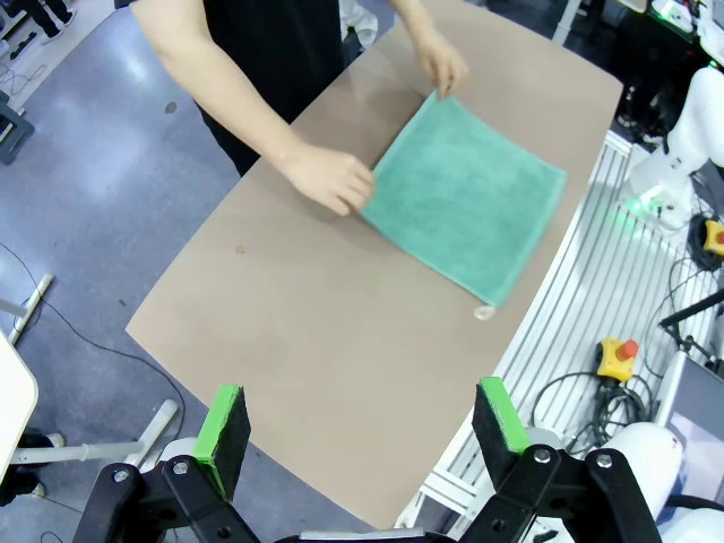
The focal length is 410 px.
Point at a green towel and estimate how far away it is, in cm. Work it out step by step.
Position in the image: (464, 200)
Edges: (390, 148), (534, 245)
Span in the image = √((534 − 390)² + (245 − 148)²) = 174 px
Real span ≈ 33.6 cm
Distance = focal length × real span / span in the image = 410 × 33.6 / 174 = 79.2 cm
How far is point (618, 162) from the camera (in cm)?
94.1
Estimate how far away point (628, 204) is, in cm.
89.3
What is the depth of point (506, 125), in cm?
81.5
